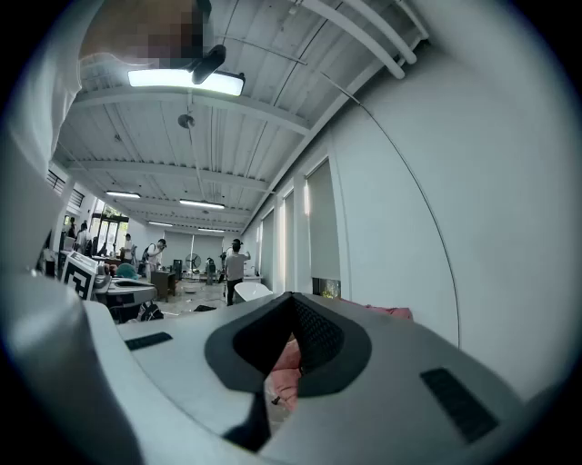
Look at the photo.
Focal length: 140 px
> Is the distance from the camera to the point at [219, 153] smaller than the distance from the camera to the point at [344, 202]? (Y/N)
N.
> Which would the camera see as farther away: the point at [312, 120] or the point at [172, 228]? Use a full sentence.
When the point at [312, 120] and the point at [172, 228] are compared by camera distance, the farther is the point at [172, 228].
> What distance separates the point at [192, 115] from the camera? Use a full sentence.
The point at [192, 115] appears at a camera distance of 129 cm.
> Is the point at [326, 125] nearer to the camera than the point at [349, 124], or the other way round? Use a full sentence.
The point at [349, 124] and the point at [326, 125] differ in depth, and the closer of them is the point at [349, 124].
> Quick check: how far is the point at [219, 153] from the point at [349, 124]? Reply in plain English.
Straight-line distance, the point at [219, 153] to the point at [349, 124]: 216 cm.
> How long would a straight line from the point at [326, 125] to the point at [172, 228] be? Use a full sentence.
In the real scene, the point at [326, 125] and the point at [172, 228] are separated by 591 cm, point to point.
